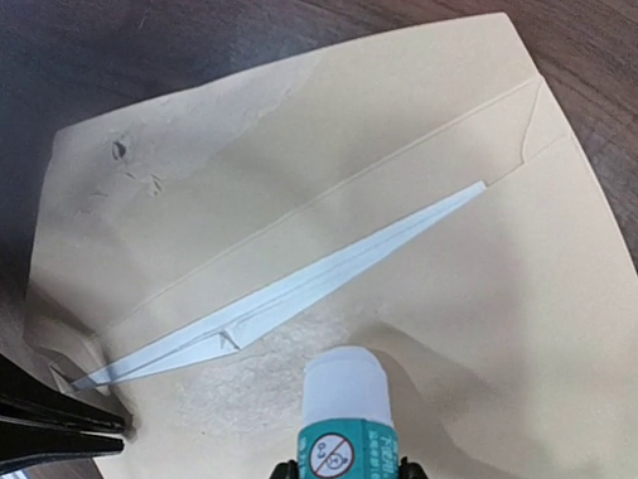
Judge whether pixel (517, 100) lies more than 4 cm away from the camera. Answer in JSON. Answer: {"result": true}
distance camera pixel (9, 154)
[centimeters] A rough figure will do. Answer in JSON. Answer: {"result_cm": 18}
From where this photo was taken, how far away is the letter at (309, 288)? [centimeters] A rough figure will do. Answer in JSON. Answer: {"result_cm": 12}
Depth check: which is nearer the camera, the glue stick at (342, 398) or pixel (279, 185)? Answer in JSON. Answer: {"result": "glue stick at (342, 398)"}
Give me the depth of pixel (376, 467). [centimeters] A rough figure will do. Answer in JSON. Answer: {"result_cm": 8}
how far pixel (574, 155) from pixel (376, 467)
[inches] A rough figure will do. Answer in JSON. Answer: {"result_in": 3}
